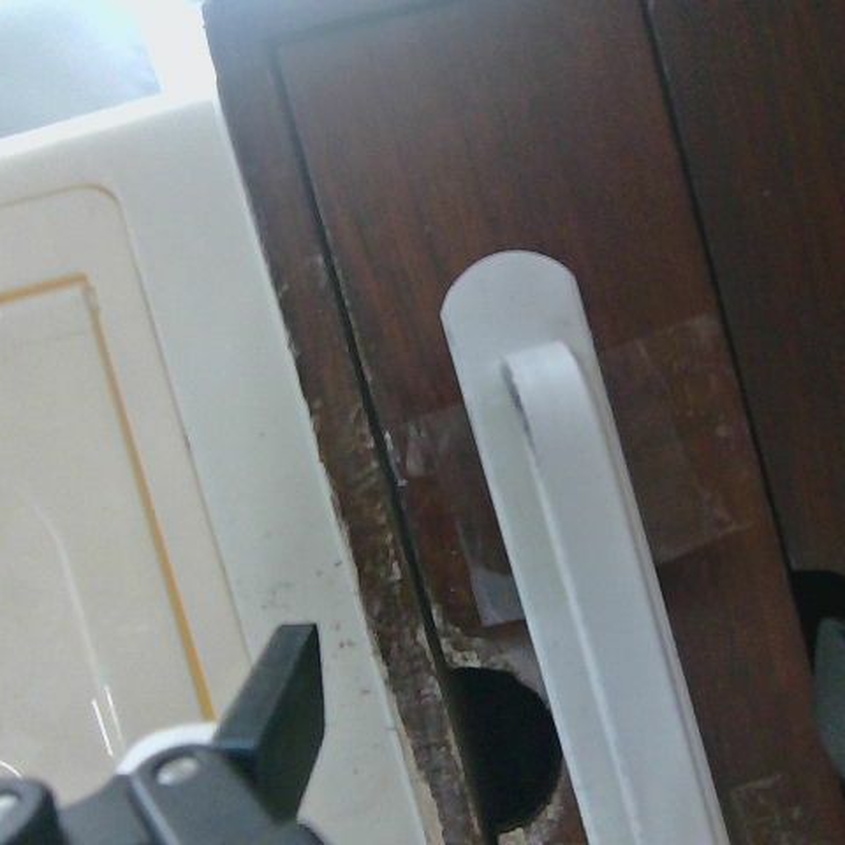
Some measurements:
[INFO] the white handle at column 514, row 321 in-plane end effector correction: 1.0 centimetres to the left; 5.5 centimetres up
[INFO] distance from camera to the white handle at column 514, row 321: 18.0 centimetres
